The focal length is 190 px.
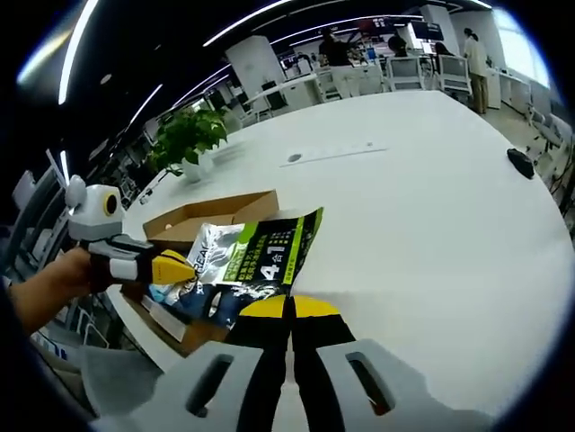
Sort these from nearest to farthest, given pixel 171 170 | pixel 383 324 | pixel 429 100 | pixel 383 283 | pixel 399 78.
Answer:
pixel 383 324 < pixel 383 283 < pixel 429 100 < pixel 171 170 < pixel 399 78

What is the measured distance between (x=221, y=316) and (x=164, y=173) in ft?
5.360

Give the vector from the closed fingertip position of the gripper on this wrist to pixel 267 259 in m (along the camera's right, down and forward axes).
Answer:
(-0.030, -0.014, 0.034)

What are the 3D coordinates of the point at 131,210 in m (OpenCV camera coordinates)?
(-1.256, -0.020, 1.132)

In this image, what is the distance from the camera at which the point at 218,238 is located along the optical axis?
8.00 inches

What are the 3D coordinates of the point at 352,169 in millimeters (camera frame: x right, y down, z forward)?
(139, -94, 390)

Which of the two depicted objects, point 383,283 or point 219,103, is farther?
point 219,103

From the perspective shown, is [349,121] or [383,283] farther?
[349,121]

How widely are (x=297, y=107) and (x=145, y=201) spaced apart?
2729 millimetres

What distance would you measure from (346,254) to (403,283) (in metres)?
0.095

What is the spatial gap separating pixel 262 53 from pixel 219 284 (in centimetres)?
606.4

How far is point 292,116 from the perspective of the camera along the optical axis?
2.874ft

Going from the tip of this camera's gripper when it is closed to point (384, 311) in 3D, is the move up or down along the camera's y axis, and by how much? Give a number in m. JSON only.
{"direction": "down", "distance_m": 0.061}

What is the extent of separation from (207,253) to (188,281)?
0.128 feet

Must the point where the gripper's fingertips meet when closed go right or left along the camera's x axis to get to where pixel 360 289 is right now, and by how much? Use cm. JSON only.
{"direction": "right", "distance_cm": 8.0}

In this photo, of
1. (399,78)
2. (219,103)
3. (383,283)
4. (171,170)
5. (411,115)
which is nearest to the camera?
(383,283)

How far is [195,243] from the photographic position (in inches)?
8.02

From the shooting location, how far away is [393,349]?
0.144 meters

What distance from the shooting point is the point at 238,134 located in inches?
41.23

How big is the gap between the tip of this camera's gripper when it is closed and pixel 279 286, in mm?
22

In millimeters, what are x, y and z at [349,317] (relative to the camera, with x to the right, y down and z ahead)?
(74, 126, 195)

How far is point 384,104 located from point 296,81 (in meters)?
2.721

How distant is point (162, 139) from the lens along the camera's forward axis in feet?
1.758

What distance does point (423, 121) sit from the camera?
0.428 meters

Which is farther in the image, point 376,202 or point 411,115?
point 411,115

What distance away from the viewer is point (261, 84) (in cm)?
456.6

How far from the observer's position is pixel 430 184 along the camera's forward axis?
273 millimetres
